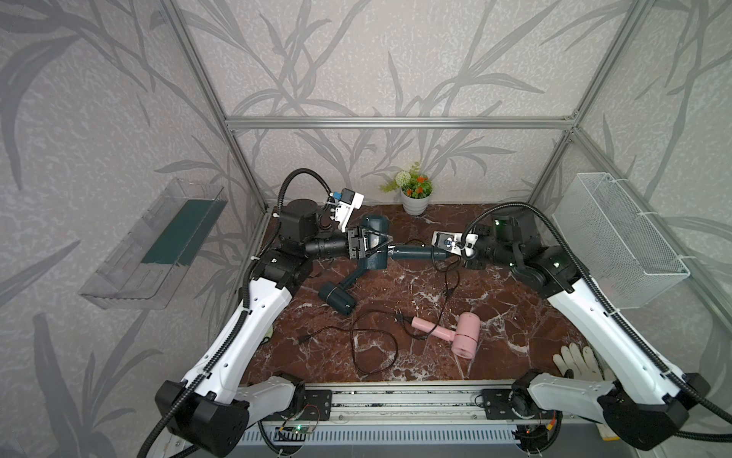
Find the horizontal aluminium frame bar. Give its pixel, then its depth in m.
(553, 123), 0.966 m
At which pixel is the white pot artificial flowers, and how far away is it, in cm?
(416, 189), 107.7 cm
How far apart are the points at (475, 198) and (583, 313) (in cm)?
86.3
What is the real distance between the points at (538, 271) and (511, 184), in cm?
83.8
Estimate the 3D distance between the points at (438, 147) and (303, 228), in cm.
72.2
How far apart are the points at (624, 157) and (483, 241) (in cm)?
57.2
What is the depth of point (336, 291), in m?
0.910
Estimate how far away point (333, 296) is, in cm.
89.7
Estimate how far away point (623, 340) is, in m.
0.404
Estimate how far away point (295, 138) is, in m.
1.028
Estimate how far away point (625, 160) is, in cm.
79.3
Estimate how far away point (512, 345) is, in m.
0.853
